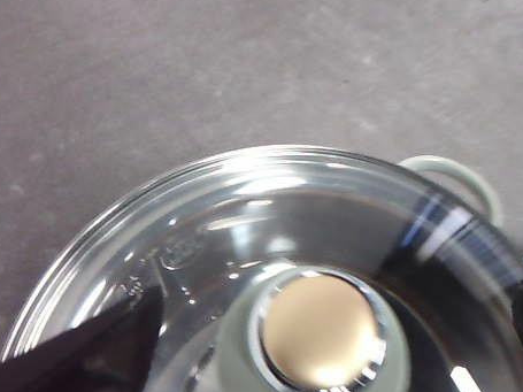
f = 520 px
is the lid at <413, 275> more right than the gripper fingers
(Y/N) Y
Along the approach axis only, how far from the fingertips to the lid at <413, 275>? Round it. 15 cm
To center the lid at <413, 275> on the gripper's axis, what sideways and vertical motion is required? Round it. 4 cm right and 8 cm down
